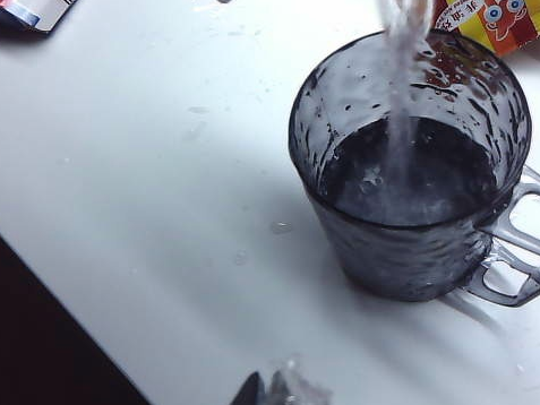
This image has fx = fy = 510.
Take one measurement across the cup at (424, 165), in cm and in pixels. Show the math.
Physical size ≈ 12.5 cm
Edge pixels: (353, 42), (505, 305)
Size in pixels = √((505 - 353)² + (305 - 42)²) = 304 px
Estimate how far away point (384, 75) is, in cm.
20.2
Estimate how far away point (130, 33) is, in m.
0.342
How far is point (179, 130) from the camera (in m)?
0.300
